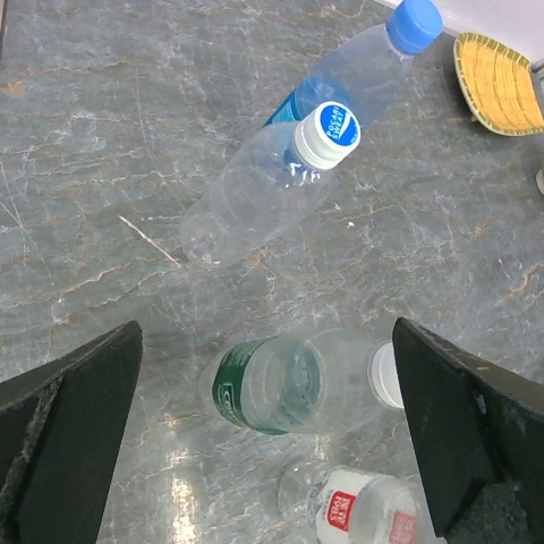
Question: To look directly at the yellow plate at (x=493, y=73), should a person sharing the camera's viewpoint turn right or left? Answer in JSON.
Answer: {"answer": "right"}

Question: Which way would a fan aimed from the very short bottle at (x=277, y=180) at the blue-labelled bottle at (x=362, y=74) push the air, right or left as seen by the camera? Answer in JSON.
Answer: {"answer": "right"}

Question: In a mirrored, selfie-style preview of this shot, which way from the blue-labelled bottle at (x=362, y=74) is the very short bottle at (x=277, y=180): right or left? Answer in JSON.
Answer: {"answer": "right"}

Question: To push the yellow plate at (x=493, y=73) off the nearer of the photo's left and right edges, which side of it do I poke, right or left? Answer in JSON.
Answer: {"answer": "left"}

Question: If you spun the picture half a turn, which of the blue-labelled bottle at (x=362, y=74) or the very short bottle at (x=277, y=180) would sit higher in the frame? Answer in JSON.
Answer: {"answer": "the very short bottle"}

